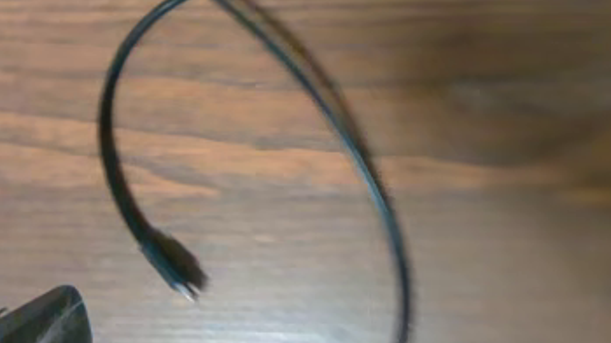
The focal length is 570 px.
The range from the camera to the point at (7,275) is 26.1 centimeters.
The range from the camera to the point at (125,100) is 26.0 centimeters.
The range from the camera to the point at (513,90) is 23.1 centimeters.
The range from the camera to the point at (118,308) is 25.1 centimeters.
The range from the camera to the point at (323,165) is 24.2 centimeters.
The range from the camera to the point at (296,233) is 24.1 centimeters.
